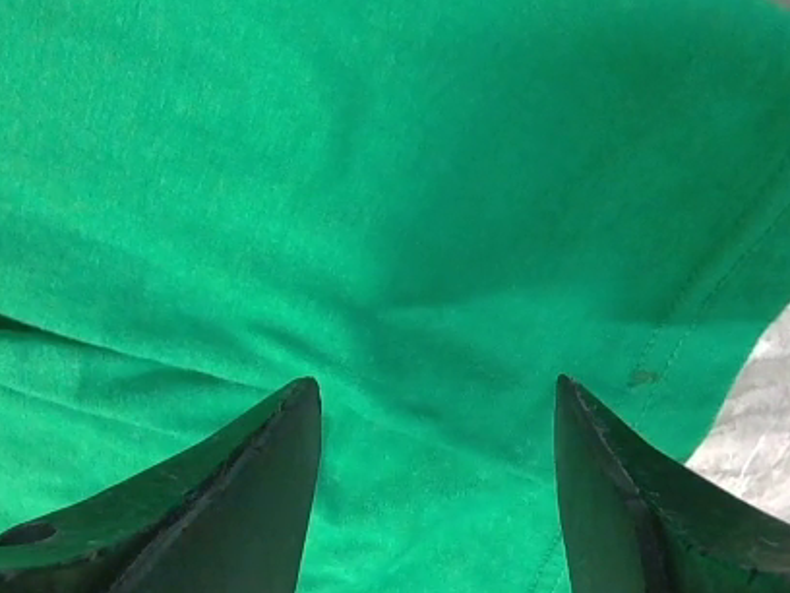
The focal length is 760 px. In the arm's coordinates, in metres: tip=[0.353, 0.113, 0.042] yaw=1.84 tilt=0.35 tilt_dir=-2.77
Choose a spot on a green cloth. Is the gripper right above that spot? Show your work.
Green cloth: pixel (202, 123)
Where the gripper would land: (442, 326)
Error right in the picture ≈ -0.046 m
Error up in the picture ≈ 0.047 m
Picture right, in the arm's axes = (cos(yaw), sin(yaw)) = (cos(1.84), sin(1.84)) = (-0.266, 0.964)
Picture up, in the arm's axes = (-sin(yaw), cos(yaw)) = (-0.964, -0.266)
Move = error right × picture right + error up × picture up = -0.046 × (-0.266, 0.964) + 0.047 × (-0.964, -0.266) = (-0.033, -0.057) m
Target = tip + move = (0.353, 0.113) + (-0.033, -0.057) = (0.320, 0.056) m
Length of the move = √((-0.033)² + (-0.057)²) = 0.066 m
Lined up (within 0.02 m)? 0.066 ≥ 0.02, so no
